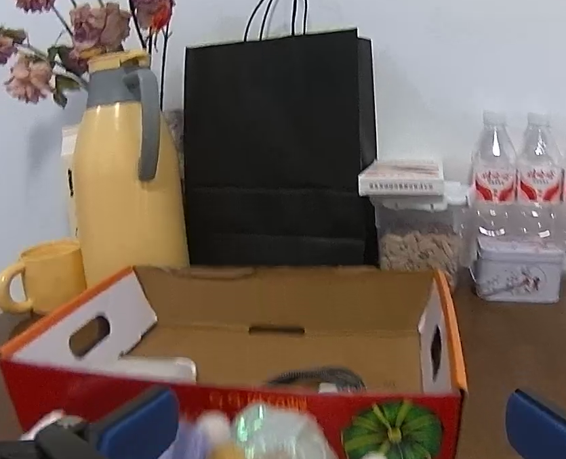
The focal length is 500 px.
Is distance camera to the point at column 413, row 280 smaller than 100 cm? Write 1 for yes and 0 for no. 1
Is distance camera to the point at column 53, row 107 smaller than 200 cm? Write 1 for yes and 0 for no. 1
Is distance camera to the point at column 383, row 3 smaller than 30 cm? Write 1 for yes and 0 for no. 0
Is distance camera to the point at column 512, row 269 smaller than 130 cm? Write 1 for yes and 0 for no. 1
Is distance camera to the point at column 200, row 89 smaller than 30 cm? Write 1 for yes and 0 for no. 0
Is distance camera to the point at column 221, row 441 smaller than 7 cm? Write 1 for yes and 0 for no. 0
